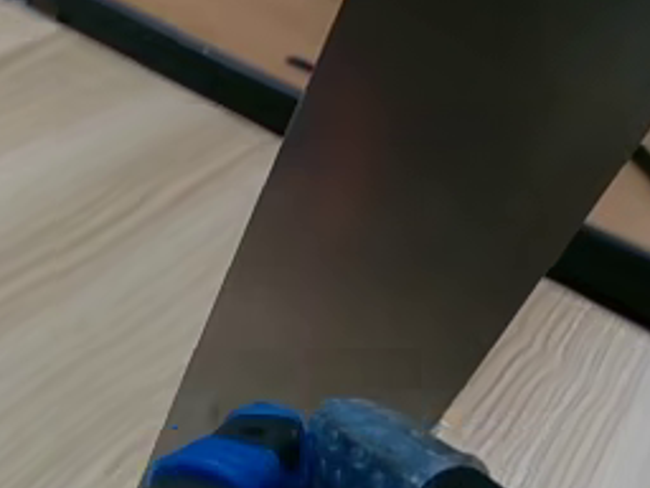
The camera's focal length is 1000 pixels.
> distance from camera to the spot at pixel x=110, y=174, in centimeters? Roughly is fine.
52 cm
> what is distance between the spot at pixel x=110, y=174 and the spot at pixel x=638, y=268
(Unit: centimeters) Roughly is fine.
32 cm
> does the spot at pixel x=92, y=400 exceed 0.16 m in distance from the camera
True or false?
true
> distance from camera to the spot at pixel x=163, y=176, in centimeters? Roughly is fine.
54 cm
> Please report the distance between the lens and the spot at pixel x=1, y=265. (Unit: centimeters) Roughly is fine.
43 cm
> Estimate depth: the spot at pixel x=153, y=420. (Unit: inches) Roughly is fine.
15 in
